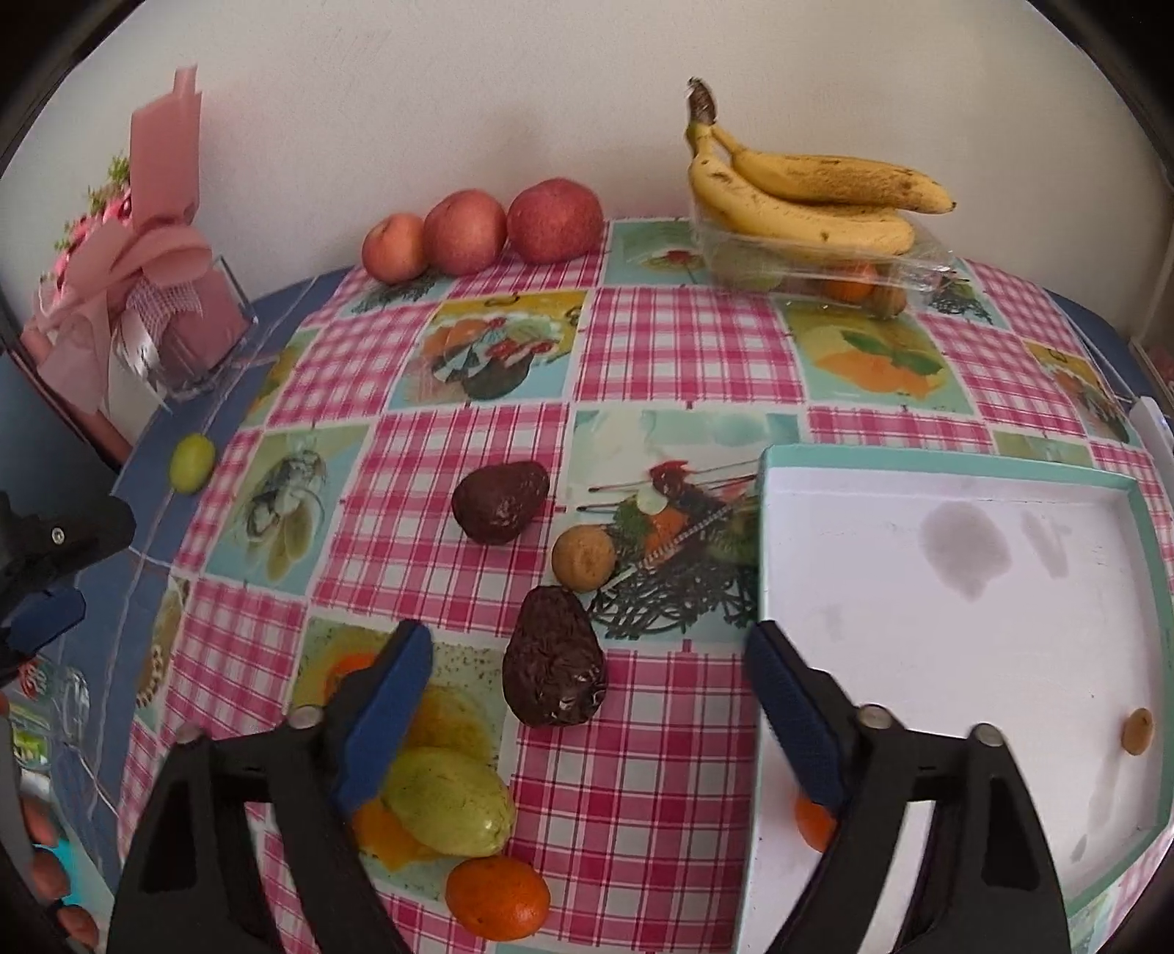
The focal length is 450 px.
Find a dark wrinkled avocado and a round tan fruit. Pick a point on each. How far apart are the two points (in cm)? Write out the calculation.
Dark wrinkled avocado: pixel (555, 668), depth ≈ 13.8 cm
Round tan fruit: pixel (584, 558), depth ≈ 16.8 cm
Gap in the image plane ≈ 3.4 cm
Depth gap = 16.8 - 13.8 = 3.0 cm
Distance = √(gap in the image plane² + depth gap²) = √(3.4² + 3.0²) = 4.5 cm
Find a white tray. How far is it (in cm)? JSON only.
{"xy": [954, 632], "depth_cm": 13.9}
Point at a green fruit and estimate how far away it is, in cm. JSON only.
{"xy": [450, 802], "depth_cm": 11.4}
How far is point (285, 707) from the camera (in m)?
0.169
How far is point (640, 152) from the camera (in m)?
0.305
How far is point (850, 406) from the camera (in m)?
0.203
